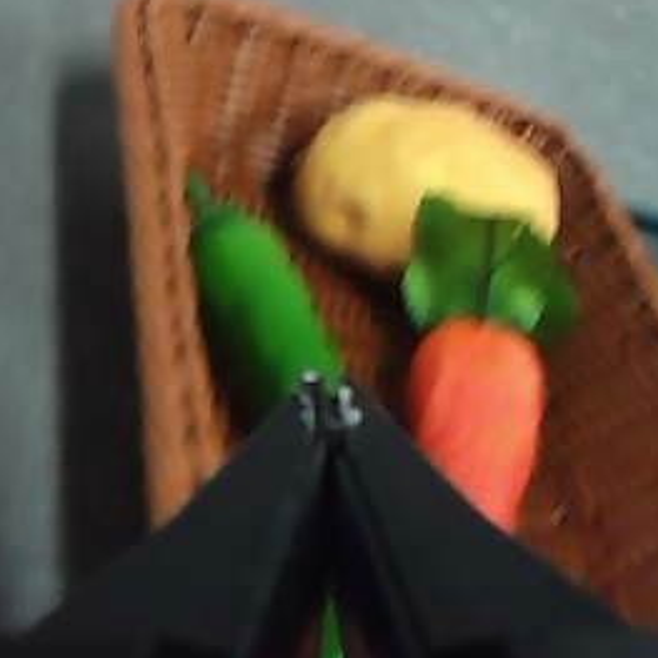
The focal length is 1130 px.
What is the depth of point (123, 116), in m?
0.31
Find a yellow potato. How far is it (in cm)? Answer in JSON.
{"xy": [386, 153], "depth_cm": 35.8}
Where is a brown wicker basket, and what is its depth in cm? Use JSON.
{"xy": [656, 504], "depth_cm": 34.0}
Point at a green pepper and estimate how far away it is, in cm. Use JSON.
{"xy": [263, 323], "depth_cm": 30.4}
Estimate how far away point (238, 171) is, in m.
0.40
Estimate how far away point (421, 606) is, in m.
0.08
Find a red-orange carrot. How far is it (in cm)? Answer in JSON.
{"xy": [474, 391], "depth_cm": 31.8}
